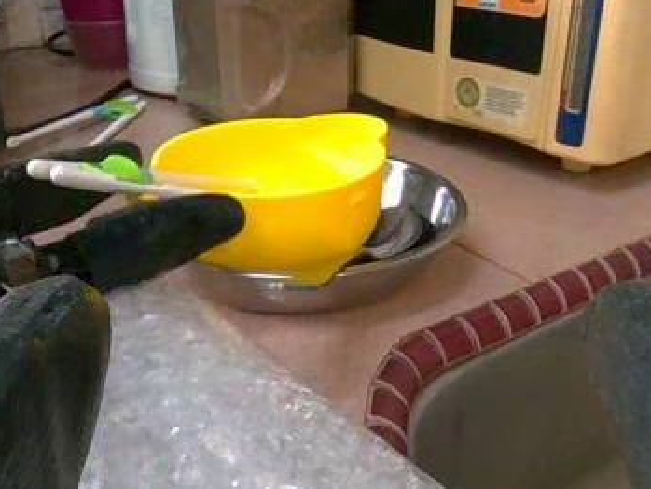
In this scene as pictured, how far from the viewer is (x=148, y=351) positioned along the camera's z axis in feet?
0.672

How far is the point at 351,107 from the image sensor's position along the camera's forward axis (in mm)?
582

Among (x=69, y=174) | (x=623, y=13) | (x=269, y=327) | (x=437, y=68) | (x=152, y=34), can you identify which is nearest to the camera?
(x=69, y=174)

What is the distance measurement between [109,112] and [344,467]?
474 mm

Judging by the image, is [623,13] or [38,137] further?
[38,137]

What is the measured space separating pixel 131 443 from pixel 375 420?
0.363 feet

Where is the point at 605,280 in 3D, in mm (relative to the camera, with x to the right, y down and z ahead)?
(136, 18, 366)

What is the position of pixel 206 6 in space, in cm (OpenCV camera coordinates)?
(-8.3, -16.3, 51.7)

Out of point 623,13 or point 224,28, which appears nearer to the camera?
point 623,13

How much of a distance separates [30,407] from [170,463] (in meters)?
0.105

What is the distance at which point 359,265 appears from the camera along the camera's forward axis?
1.042ft

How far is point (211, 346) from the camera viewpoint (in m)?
0.208

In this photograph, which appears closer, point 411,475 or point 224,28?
point 411,475

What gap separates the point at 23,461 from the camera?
69mm

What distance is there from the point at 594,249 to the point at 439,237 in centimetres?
10.3

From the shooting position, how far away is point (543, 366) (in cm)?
34.9

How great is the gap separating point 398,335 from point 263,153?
128 millimetres

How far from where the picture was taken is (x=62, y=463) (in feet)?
0.262

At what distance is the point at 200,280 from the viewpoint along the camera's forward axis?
12.63 inches

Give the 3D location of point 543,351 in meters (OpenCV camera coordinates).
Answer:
(0.100, 0.050, 0.345)

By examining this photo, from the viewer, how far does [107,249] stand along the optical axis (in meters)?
0.242

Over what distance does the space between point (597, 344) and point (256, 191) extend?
0.217 metres

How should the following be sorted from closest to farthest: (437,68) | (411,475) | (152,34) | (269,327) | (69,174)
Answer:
(411,475) → (69,174) → (269,327) → (437,68) → (152,34)
